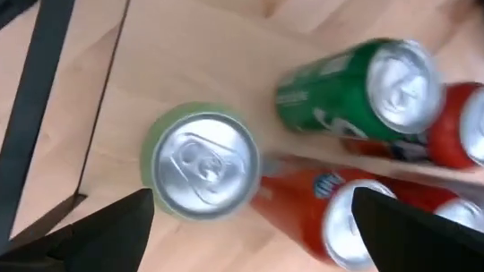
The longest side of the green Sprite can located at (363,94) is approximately 125 millimeters.
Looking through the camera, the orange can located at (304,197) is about 187 millimeters away.
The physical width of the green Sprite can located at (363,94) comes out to 58 millimeters.
